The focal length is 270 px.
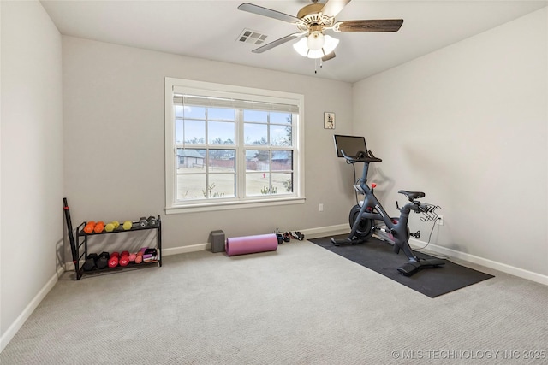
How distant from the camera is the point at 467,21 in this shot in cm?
280

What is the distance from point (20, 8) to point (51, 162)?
1.31 meters

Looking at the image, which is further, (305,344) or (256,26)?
(256,26)

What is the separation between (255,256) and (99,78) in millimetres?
2825

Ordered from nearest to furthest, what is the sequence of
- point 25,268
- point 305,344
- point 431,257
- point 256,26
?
point 305,344, point 25,268, point 256,26, point 431,257

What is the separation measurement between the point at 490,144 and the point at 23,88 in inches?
174

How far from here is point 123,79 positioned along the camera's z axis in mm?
3271

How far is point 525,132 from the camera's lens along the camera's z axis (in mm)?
2750

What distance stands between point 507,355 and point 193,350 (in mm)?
1921

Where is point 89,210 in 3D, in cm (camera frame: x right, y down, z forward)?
(-213, 33, 313)

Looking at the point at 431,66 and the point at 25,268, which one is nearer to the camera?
the point at 25,268

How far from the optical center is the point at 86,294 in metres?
2.46

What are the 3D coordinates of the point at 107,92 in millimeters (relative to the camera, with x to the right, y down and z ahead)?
(-1958, -1057, 3191)

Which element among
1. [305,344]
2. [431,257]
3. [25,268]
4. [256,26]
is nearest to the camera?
[305,344]

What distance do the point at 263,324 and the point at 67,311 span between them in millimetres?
1585

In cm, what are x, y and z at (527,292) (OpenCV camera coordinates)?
(229, 100, 245)

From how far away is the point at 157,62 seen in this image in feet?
11.3

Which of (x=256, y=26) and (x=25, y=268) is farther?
(x=256, y=26)

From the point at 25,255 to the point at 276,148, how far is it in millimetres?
3184

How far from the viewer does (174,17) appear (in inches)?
105

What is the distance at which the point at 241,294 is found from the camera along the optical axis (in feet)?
8.07

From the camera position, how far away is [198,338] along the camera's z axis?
6.02 ft

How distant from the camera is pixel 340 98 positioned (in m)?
4.81
